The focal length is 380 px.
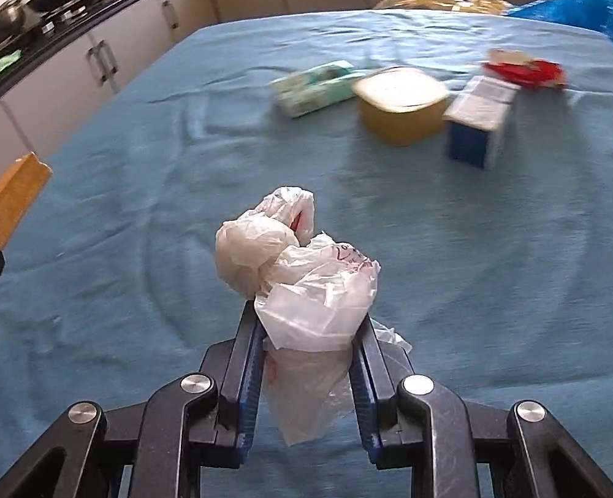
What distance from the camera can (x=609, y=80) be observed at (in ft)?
0.934

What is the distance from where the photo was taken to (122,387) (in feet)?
0.586

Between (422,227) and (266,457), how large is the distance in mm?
152

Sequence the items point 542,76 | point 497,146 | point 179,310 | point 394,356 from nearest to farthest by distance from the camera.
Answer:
1. point 394,356
2. point 179,310
3. point 497,146
4. point 542,76

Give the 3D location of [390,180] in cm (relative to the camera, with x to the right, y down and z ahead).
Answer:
(5.7, -4.5, 24.6)

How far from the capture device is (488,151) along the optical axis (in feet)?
0.733

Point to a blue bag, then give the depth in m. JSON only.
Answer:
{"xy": [584, 2], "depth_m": 0.476}

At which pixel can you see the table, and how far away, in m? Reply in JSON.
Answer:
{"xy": [492, 251], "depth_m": 0.195}

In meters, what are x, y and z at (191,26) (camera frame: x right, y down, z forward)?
(-0.498, -0.949, 1.358)

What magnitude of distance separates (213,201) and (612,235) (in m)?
0.276

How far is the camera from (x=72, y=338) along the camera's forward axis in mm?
204

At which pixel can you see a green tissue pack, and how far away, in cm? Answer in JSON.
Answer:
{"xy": [314, 88], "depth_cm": 30.8}

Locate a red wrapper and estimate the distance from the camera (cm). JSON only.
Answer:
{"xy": [529, 69], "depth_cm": 26.3}

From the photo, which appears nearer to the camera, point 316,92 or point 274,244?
point 274,244

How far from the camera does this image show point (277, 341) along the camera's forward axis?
99 millimetres

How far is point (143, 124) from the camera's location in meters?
0.368

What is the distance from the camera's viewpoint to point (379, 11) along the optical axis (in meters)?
0.483

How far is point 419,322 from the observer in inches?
7.04

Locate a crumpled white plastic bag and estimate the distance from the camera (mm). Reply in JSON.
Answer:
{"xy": [308, 276], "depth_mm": 106}

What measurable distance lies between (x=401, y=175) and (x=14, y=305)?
312 millimetres

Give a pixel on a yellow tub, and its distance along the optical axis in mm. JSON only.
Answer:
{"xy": [400, 103], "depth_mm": 252}

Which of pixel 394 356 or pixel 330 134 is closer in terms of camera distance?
pixel 394 356

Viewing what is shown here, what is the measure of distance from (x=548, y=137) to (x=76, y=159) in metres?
0.466
